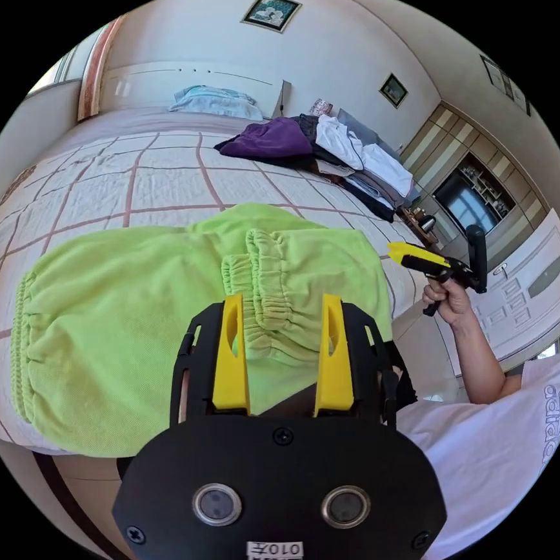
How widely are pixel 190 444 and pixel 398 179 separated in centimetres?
104.0

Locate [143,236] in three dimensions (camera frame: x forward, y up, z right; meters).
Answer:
(0.213, 0.067, -0.194)

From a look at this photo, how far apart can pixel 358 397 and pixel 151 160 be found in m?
0.66

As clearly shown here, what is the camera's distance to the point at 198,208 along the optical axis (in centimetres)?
33.2

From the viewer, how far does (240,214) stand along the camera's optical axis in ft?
1.03

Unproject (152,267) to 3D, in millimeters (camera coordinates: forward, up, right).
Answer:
(198, 20, -162)

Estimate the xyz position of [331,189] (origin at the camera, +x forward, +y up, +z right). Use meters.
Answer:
(0.706, 0.387, 0.217)

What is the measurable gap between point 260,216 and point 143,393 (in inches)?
12.66

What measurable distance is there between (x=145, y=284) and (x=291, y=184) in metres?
0.54

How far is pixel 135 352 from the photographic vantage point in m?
0.14

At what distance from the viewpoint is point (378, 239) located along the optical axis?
599mm

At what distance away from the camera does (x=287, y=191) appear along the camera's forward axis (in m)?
0.52

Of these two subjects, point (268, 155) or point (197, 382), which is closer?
point (197, 382)

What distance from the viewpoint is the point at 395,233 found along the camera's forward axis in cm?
73.2

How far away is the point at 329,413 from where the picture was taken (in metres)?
0.06

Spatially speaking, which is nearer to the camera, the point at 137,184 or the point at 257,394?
the point at 257,394

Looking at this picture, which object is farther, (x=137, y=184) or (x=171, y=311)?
(x=137, y=184)

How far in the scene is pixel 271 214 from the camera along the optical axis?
1.112 ft

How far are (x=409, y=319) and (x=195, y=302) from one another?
2001mm

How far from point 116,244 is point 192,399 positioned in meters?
0.24

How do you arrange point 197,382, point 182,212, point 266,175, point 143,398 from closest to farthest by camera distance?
point 197,382, point 143,398, point 182,212, point 266,175

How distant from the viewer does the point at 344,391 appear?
61 mm

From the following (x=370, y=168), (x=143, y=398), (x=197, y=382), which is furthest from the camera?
(x=370, y=168)
